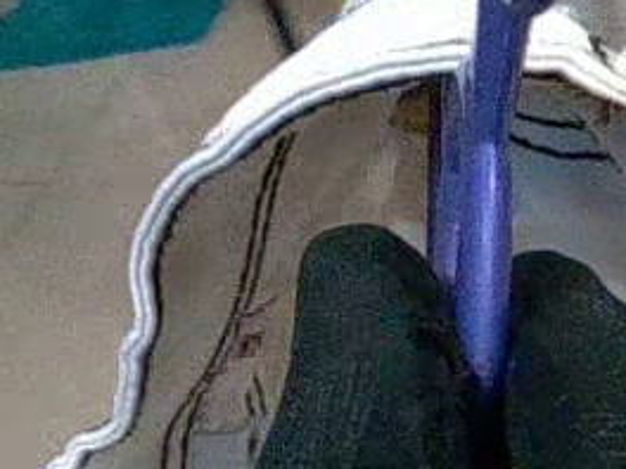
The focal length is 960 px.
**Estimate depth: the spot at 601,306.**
7.8 cm

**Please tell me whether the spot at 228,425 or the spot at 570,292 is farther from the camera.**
The spot at 228,425

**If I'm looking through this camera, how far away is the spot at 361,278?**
7.9 cm

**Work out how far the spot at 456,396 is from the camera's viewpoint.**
7.0 cm

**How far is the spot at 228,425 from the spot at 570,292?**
7.0 cm

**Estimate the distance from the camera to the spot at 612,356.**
7.2 cm

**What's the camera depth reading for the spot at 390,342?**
7.1 cm

